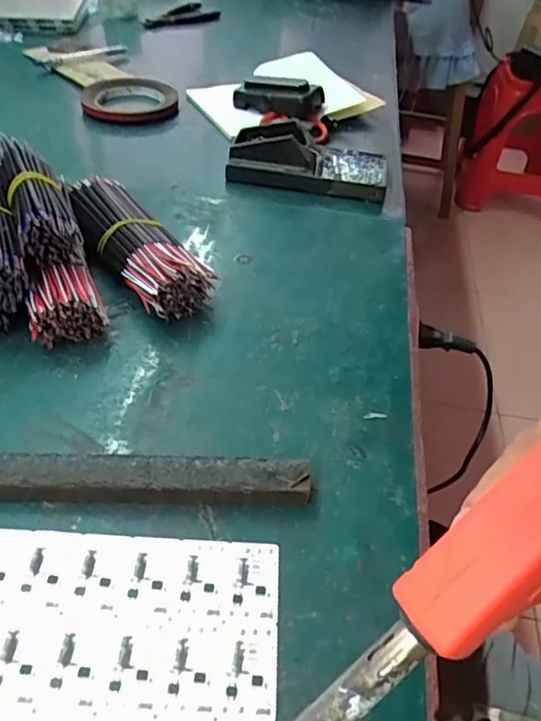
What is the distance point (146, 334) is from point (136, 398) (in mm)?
62

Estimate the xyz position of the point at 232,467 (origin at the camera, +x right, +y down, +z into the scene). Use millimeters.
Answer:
(-21, 59, 312)

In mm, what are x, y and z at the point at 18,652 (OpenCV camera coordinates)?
(-114, 132, 255)

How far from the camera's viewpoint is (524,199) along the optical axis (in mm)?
2200

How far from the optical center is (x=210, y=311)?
17.10 inches

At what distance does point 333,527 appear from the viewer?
1.009 ft

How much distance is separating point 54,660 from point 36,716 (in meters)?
0.022

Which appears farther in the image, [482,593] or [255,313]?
[255,313]

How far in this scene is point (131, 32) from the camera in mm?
1087

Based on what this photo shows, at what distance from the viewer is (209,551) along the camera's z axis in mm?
293

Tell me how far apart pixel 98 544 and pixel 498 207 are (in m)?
2.192

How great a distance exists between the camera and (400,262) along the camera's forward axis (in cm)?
48.7

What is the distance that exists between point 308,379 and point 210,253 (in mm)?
165

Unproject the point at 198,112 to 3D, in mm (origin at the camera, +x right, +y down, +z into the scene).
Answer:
(-92, -316, 718)

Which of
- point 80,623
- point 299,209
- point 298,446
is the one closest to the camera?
point 80,623

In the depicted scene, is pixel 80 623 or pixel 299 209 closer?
pixel 80 623

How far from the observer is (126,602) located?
0.896 ft

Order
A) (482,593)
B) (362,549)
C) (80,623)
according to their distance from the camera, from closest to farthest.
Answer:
1. (482,593)
2. (80,623)
3. (362,549)

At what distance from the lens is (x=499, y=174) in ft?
6.870

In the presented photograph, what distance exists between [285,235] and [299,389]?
0.196 metres

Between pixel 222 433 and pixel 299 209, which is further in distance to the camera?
pixel 299 209

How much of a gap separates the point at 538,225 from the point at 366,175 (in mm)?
1938

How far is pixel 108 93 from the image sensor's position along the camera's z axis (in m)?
0.762
